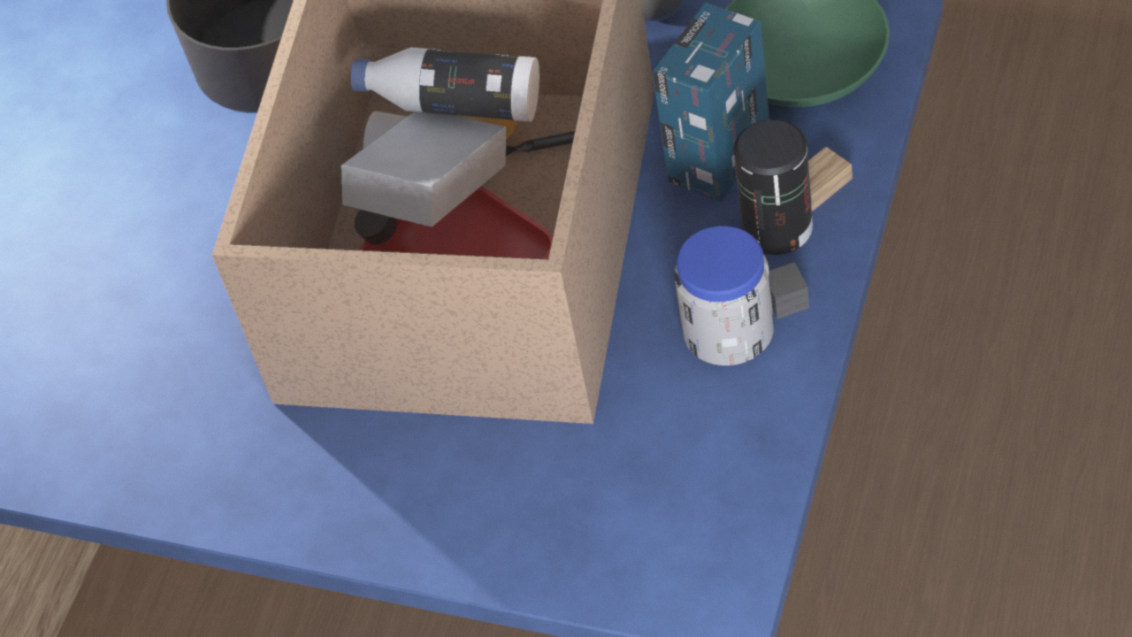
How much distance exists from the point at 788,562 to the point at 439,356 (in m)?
0.350

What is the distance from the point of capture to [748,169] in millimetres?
1995

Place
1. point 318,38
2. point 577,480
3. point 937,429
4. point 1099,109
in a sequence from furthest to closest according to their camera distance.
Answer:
point 1099,109 > point 937,429 > point 318,38 > point 577,480

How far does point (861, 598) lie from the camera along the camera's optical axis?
273.4cm

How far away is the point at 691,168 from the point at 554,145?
0.152m

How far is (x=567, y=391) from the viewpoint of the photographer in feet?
6.429

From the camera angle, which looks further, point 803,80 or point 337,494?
point 803,80

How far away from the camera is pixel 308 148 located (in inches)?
81.80

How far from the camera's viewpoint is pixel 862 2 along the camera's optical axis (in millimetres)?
2214

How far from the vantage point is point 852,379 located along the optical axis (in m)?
2.930

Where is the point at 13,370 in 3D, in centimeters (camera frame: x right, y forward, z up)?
(-52.4, 212.0, -4.9)

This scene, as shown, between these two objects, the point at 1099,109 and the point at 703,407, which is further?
the point at 1099,109

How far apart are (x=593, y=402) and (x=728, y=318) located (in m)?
0.144

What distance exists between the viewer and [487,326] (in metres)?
1.900

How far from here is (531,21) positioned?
2155 mm

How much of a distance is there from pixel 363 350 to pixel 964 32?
1.582m

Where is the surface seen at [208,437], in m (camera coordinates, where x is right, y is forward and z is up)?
(-0.327, 2.043, -0.109)

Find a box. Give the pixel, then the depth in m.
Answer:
[710, 97], 2.016 m
